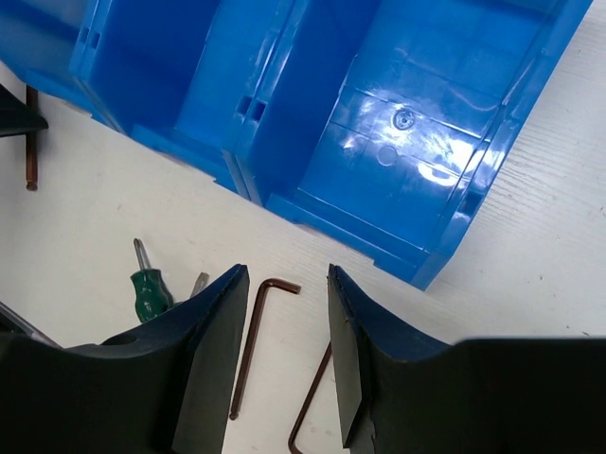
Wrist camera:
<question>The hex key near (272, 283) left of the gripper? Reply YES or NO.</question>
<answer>YES</answer>
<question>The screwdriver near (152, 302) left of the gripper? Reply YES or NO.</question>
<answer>YES</answer>
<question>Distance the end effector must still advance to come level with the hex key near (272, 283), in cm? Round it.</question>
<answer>~11 cm</answer>
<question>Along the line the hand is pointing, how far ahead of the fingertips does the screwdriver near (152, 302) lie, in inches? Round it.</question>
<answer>~4 in</answer>
